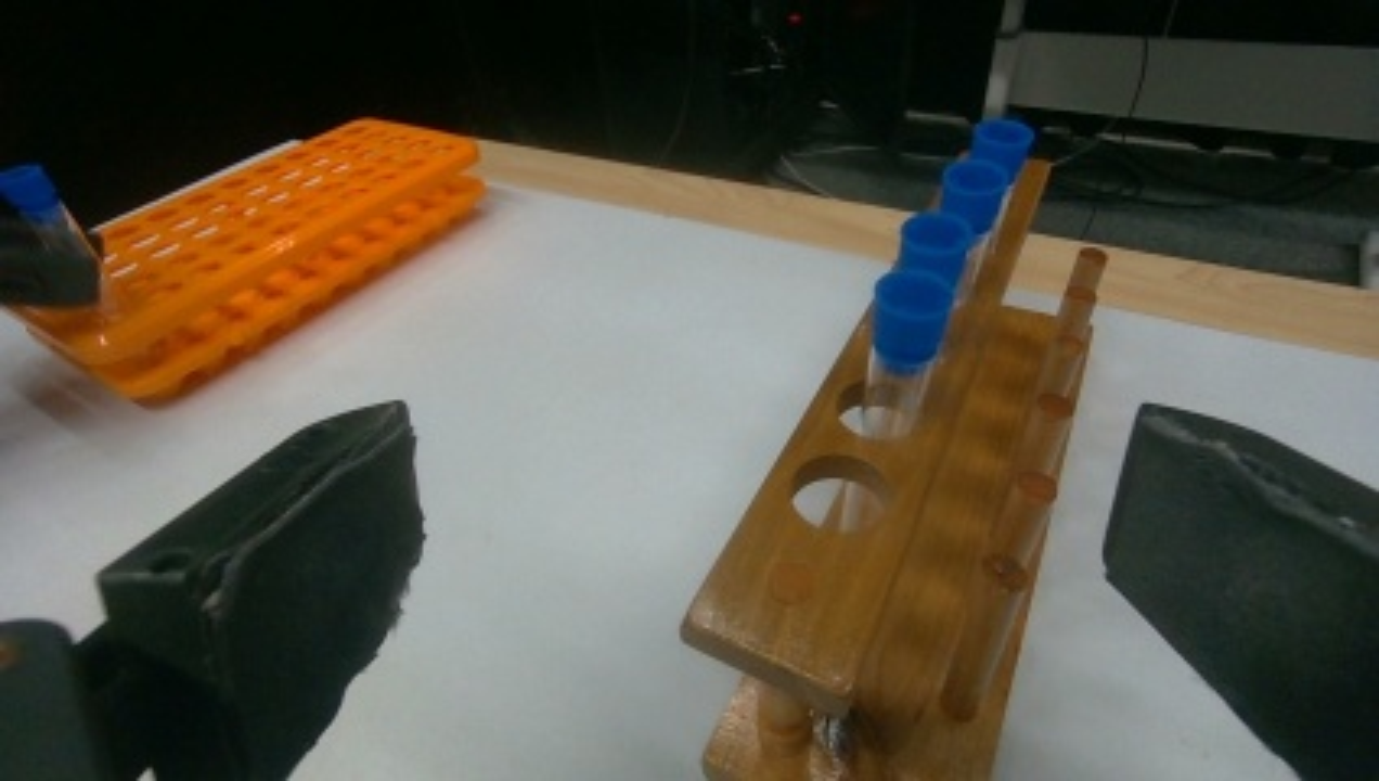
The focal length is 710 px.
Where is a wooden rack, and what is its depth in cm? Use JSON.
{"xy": [863, 619], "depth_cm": 13.6}
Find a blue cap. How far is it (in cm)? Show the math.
Pixel: (974, 177)
Edges: (943, 183), (1001, 205)
Apparent size = √((1001 - 943)² + (205 - 183)²) = 62 px
Actual size ≈ 1.6 cm
Distance = focal length × actual size / apparent size = 710 × 1.6 / 62 = 18.3 cm
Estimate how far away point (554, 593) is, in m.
0.247
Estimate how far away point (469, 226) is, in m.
0.467
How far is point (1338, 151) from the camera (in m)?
1.620
